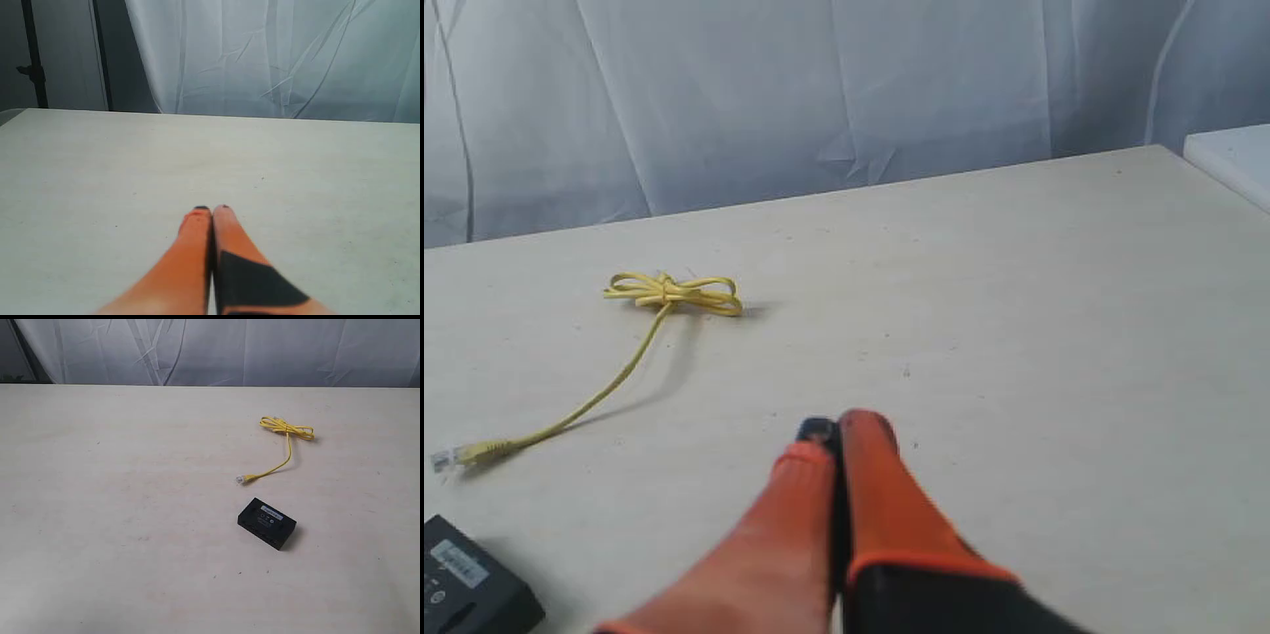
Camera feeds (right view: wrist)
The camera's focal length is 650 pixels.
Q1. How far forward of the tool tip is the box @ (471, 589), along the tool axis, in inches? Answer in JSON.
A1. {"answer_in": 5.1}

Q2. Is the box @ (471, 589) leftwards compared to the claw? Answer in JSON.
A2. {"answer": true}

